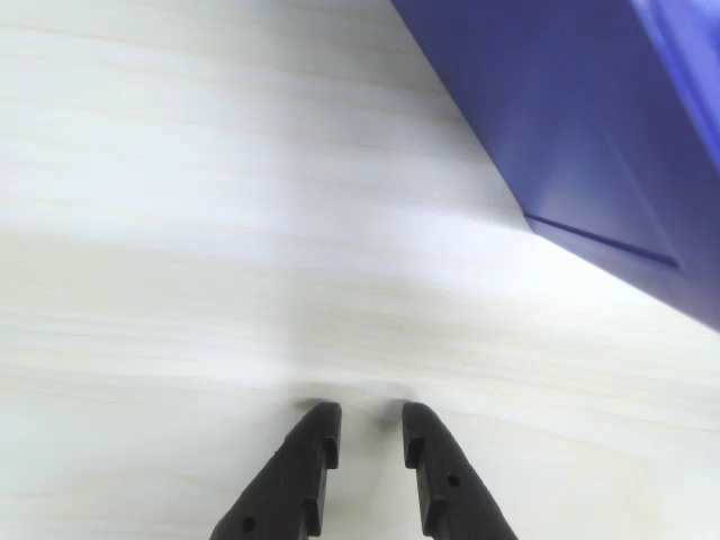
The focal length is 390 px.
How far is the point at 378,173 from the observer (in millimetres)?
119

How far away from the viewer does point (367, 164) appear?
4.67 inches

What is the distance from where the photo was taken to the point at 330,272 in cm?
12.1

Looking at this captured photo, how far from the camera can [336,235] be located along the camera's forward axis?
0.394ft

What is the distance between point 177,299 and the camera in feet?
0.395

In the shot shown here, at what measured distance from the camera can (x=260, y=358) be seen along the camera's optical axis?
122 millimetres

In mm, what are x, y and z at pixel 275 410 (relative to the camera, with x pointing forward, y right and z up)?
(123, -17, -36)

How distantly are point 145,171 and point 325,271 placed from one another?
0.203ft

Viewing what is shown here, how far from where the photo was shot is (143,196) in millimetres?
118

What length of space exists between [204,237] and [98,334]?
4.4cm

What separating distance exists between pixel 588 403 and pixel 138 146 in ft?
0.524

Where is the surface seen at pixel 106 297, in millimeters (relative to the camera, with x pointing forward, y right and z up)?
(120, -68, -1)

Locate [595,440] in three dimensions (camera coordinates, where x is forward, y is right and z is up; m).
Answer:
(0.124, 0.085, -0.046)

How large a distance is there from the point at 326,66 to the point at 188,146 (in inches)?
1.88

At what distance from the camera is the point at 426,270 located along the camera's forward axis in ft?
0.398

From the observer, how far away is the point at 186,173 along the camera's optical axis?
0.118 metres

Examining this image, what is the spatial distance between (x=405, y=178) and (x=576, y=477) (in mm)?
109

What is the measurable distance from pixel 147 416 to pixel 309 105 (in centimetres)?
10.8
